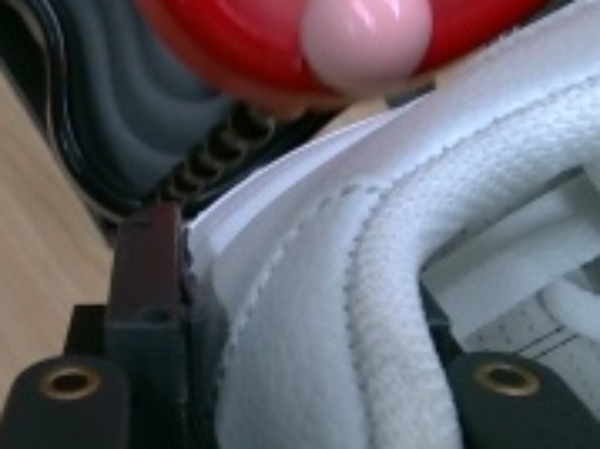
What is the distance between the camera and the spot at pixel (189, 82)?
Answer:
40.1 centimeters.
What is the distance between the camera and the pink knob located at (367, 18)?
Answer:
17.1 centimeters.
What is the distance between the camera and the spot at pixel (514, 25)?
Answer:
20.4 centimeters.
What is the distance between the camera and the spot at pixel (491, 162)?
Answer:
8.6 centimeters.
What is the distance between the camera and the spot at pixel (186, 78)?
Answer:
40.0 centimeters.
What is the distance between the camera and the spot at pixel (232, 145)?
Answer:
27.2 centimeters.
